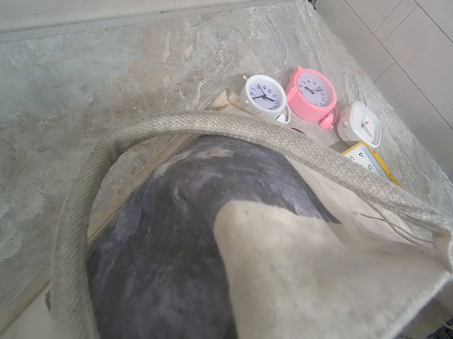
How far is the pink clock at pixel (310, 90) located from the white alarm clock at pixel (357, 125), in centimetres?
12.2 cm

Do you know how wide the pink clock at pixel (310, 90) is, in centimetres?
10.7 cm

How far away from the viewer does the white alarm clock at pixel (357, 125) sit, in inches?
23.5 in

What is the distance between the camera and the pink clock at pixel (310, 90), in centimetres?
60.1 cm

